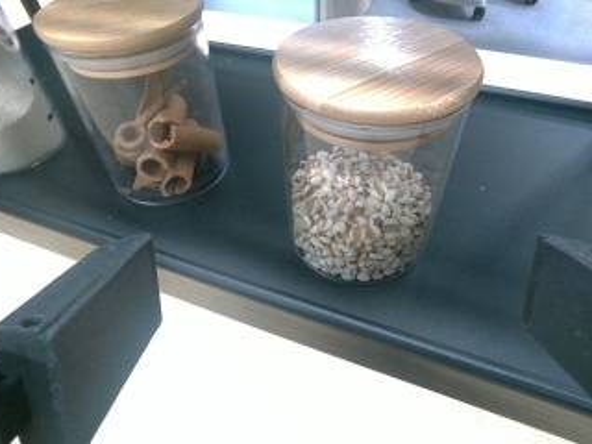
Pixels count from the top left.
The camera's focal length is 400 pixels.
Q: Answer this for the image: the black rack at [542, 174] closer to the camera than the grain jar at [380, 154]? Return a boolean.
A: false
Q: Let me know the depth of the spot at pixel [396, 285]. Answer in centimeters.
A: 16.5
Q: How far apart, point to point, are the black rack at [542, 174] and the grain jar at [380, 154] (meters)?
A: 0.133
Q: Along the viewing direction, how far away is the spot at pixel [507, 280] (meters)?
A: 0.165
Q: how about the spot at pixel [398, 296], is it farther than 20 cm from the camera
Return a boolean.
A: false
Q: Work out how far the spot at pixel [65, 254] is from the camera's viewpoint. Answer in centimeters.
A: 19.6
